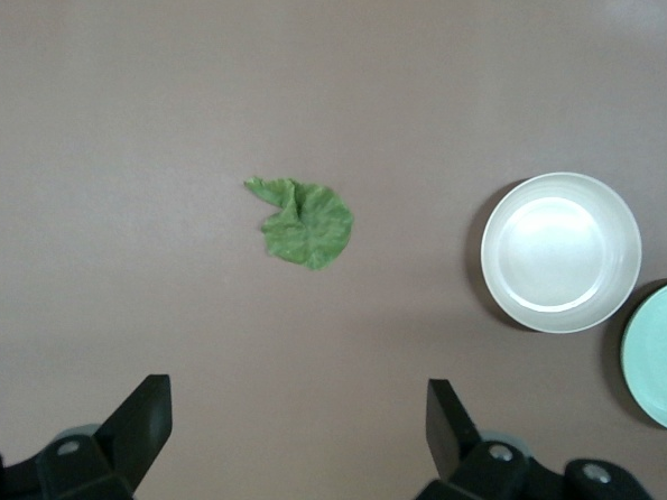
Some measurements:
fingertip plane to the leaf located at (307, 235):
15.4 in
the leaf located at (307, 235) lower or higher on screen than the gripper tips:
higher
